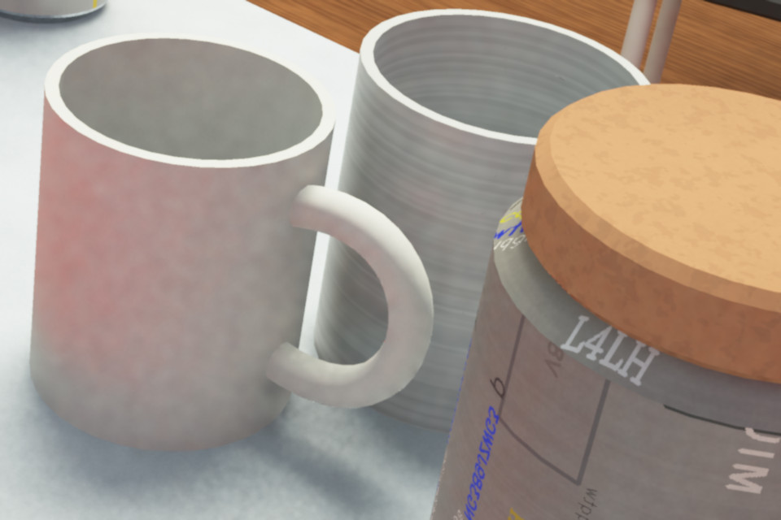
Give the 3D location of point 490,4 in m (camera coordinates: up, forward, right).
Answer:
(0.472, 2.993, 0.184)

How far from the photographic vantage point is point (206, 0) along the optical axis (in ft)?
1.981

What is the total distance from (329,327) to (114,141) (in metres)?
0.092

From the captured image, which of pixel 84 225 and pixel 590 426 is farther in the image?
pixel 84 225

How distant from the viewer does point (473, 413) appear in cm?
26.6

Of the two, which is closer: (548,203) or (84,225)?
(548,203)

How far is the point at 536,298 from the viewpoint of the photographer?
0.812ft

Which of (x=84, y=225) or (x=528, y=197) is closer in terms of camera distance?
(x=528, y=197)

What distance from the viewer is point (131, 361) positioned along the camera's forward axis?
0.367 m

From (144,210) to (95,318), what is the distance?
1.30 inches

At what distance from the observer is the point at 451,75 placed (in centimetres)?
42.6

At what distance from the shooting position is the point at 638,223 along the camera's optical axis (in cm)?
23.5

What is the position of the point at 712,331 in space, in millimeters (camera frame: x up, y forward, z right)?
(-10, 228, 45)

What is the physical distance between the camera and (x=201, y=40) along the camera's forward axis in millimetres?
393

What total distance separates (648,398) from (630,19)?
183.6 cm

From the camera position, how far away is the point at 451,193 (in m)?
0.370

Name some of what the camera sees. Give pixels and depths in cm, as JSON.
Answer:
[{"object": "mug", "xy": [198, 245], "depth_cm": 35.1}]

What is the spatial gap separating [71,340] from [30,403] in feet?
0.085
